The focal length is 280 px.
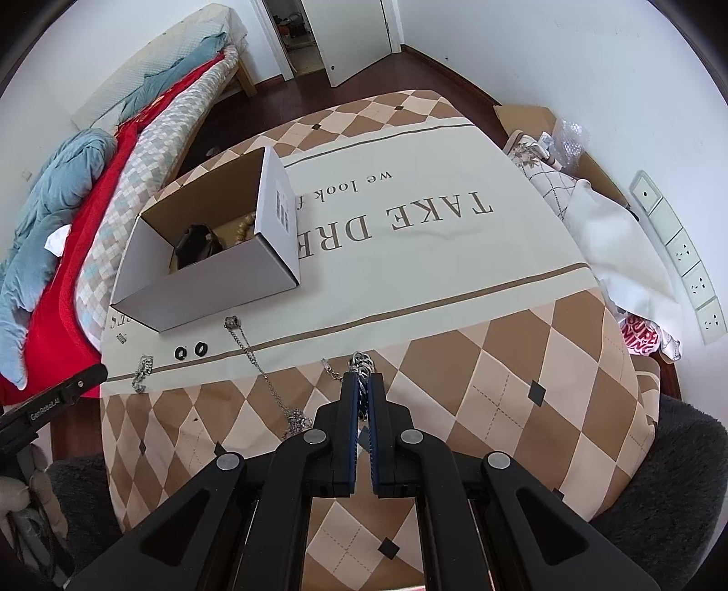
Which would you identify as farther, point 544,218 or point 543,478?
point 544,218

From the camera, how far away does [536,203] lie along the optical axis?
0.222m

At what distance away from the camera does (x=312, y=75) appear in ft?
5.047

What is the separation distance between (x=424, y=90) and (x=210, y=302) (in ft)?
1.441

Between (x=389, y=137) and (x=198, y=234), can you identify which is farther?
(x=389, y=137)

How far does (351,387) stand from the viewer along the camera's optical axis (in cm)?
10.5

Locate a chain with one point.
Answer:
(361, 363)

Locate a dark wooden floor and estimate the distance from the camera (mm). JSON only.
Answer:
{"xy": [292, 90], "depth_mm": 1458}

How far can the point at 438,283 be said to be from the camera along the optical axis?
21.0 cm

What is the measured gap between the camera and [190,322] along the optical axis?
0.245 meters

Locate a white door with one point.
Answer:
(350,41)

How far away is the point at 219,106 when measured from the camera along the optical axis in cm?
162.1

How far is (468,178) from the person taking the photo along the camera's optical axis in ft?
0.811

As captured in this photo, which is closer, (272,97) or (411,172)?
(411,172)

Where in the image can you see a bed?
(151, 117)

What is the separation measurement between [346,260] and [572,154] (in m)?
0.829

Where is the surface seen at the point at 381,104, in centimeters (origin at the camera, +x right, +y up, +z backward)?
(2.9, 30.8, -33.8)

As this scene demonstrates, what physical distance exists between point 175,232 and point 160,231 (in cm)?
2.0

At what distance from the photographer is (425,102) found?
32.3 centimetres

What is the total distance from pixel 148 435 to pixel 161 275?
0.183 metres

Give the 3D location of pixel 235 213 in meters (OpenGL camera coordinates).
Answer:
(-0.143, 0.108, -0.281)
